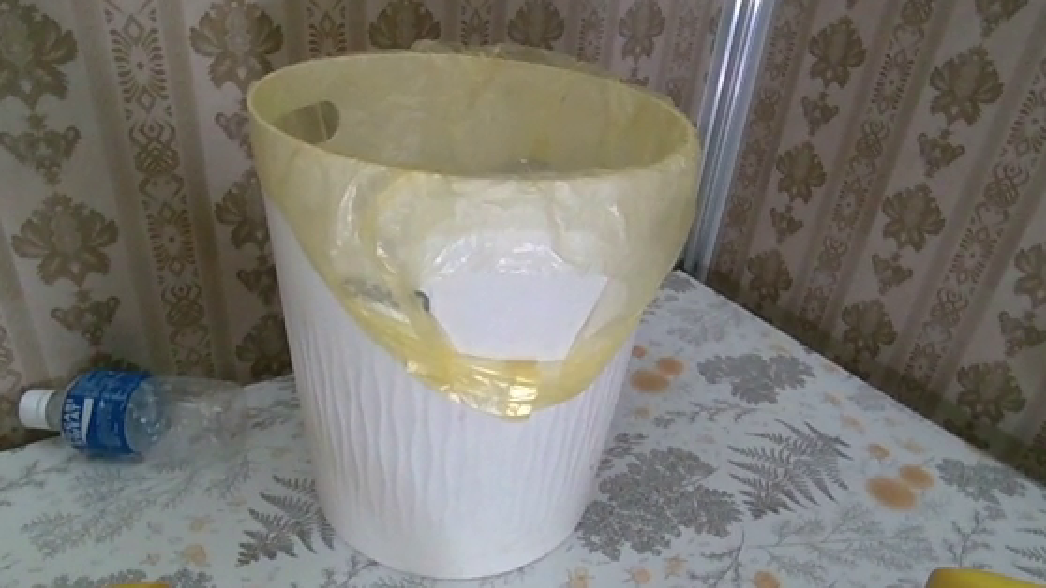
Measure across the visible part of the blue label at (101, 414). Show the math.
Real span: about 6.2 cm
Opposite edges: (95, 452), (109, 370)
Span in pixels = sqrt((109 - 95)^2 + (452 - 370)^2) = 83 px
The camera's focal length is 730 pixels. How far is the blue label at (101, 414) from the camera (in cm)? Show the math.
Distance from the camera = focal length * real span / span in pixels = 730 * 6.2 / 83 = 54.5 cm
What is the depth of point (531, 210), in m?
0.33
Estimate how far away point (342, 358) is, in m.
0.41
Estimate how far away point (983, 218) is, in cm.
70.1
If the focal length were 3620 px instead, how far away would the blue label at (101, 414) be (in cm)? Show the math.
Distance from the camera = focal length * real span / span in pixels = 3620 * 6.2 / 83 = 270.4 cm
